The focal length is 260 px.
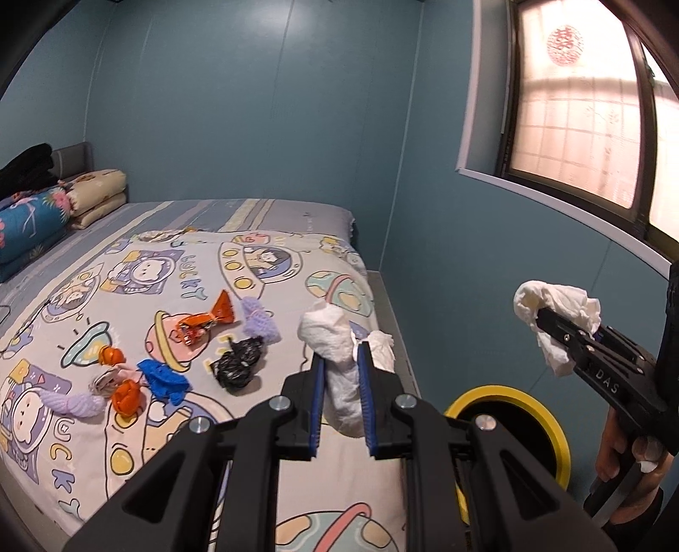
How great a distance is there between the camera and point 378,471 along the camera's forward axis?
287mm

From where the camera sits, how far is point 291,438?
0.215 feet

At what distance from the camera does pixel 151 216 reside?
3.954 ft

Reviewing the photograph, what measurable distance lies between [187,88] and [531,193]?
2.015m

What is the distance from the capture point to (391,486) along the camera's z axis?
0.274m

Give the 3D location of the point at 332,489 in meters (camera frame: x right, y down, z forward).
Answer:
(-0.009, 0.246, 0.250)

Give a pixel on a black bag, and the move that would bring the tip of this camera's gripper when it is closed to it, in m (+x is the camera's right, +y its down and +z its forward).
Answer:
(238, 367), offset (-0.154, 0.086, 0.232)

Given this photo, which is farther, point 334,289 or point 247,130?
point 247,130

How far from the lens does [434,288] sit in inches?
39.46

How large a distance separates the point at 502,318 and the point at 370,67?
1612 mm

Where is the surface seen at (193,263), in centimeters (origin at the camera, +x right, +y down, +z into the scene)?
(-43.8, -7.5, 69.1)

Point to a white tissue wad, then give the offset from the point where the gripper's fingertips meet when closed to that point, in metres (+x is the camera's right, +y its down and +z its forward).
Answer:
(340, 365), offset (0.000, -0.001, -0.021)

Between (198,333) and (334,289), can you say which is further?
(334,289)

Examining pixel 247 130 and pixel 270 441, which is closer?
pixel 270 441

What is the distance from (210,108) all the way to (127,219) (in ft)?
2.947

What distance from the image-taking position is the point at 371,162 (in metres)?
1.536

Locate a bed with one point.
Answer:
(127, 446)

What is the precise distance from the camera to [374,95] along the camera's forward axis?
1.303 metres

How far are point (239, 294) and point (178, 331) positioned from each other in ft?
0.570

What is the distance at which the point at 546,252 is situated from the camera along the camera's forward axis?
16.79 inches
